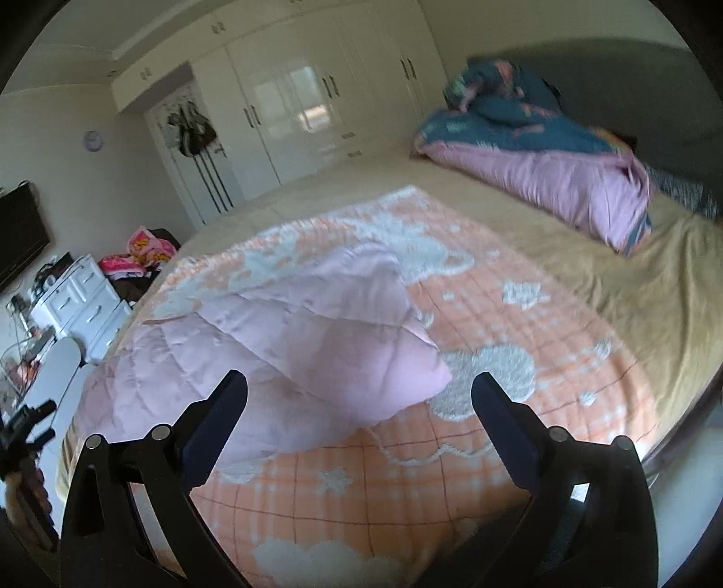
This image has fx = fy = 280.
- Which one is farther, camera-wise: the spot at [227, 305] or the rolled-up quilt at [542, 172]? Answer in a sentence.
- The farther one is the rolled-up quilt at [542, 172].
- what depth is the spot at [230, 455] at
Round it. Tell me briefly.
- Depth: 23 cm.
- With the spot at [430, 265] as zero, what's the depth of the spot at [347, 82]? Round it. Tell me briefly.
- Estimated 161 cm.
